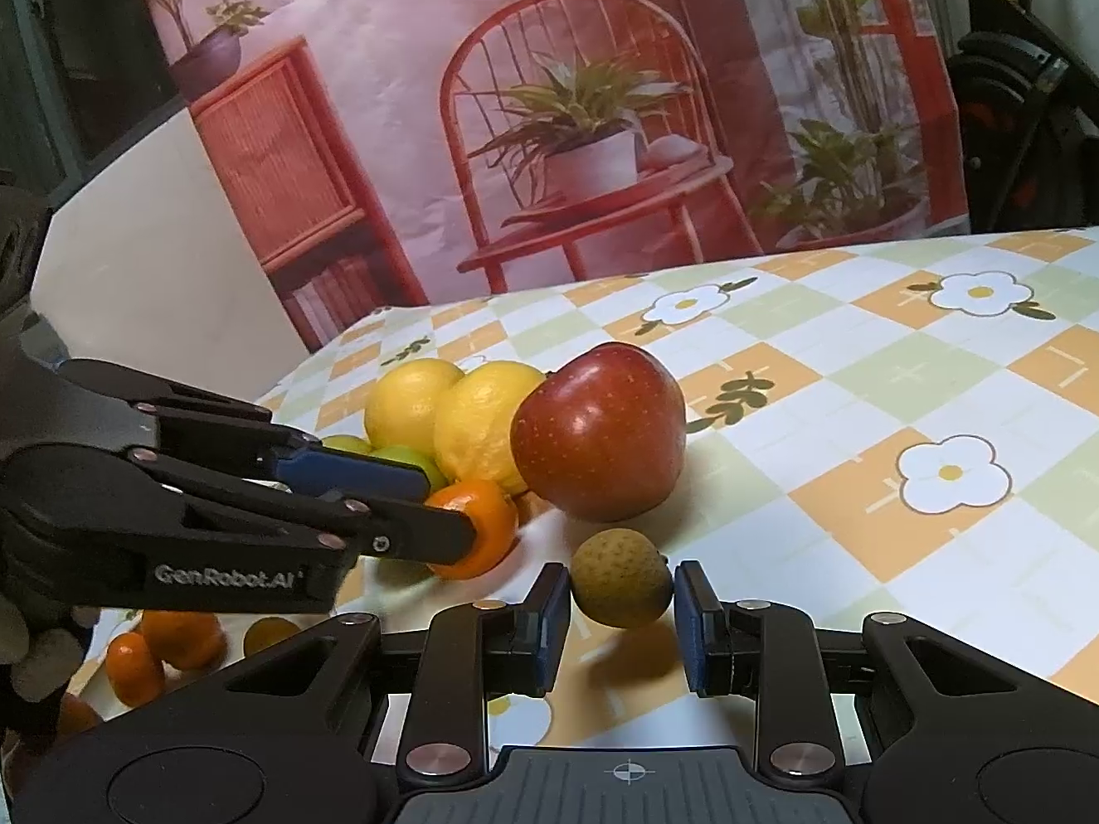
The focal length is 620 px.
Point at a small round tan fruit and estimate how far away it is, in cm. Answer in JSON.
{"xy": [620, 574], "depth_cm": 14.5}
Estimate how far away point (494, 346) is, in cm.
43.6
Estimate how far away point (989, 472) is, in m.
0.18
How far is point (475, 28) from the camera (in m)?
0.73
